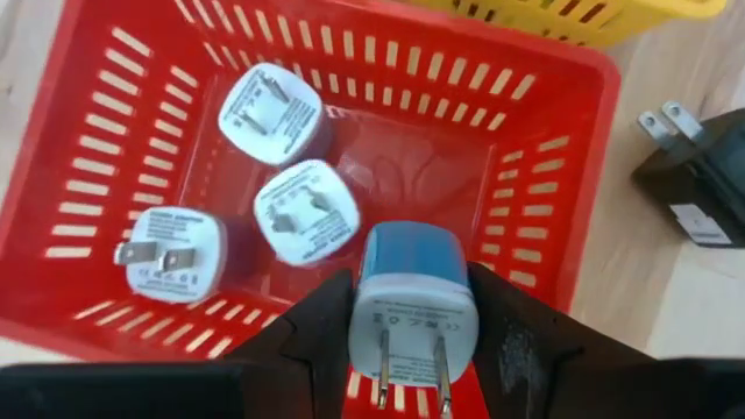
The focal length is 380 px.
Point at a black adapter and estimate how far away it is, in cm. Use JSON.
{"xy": [699, 185], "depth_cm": 12.3}
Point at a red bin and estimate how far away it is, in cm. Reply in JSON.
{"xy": [153, 175], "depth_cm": 14.0}
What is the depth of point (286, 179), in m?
0.12
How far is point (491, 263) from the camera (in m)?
0.14
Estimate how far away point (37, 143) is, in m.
0.10
